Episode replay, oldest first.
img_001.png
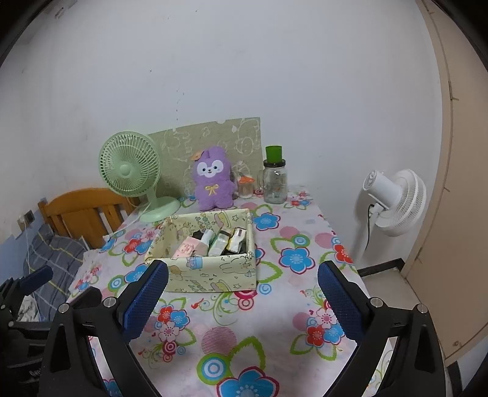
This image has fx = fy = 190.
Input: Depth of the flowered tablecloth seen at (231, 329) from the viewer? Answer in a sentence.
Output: It's 26.4 cm away.
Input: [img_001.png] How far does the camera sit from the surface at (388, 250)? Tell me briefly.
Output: Estimated at 95.8 cm.
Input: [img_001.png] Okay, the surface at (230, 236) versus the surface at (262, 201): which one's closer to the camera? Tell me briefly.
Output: Looks like the surface at (230, 236).
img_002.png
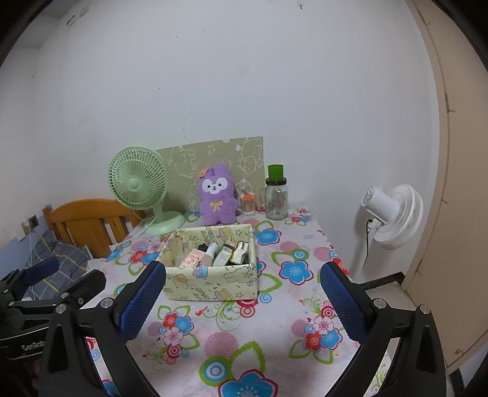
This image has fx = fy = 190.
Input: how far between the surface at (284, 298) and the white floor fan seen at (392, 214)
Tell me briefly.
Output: Roughly 57.1 cm.
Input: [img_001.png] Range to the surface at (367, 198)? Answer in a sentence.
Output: It's 76.0 cm away.
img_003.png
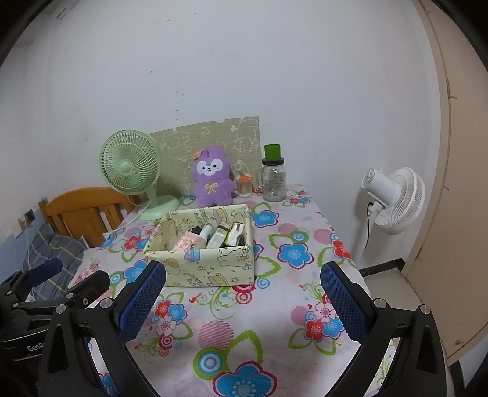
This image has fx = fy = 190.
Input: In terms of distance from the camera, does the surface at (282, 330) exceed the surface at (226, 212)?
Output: No
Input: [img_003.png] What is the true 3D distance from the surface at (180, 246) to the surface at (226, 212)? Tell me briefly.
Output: roughly 12.7 cm
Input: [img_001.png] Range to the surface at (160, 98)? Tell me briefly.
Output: Close to 56.5 cm.
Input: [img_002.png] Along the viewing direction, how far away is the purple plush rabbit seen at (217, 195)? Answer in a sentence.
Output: Its depth is about 64.1 cm.
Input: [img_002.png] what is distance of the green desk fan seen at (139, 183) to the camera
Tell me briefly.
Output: Estimated at 51.0 cm.
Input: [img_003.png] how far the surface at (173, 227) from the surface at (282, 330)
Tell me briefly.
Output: Somewhere around 32.6 cm.
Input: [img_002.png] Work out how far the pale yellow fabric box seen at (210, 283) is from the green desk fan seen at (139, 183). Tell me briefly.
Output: Looks like 38.5 cm.
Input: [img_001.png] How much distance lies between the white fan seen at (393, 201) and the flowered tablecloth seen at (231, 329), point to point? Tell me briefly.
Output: Straight line: 69.4 cm.
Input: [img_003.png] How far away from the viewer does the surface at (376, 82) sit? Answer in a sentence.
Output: It's about 51.1 cm away.
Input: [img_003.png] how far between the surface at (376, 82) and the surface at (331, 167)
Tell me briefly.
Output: Straight line: 47.3 cm.
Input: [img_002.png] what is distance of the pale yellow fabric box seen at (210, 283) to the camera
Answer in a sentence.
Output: I'd say 32.0 cm.
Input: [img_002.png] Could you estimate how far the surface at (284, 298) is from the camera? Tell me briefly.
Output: Looks like 34.1 cm.
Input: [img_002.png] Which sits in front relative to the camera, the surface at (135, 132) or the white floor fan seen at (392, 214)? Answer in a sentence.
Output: It's the white floor fan seen at (392, 214).
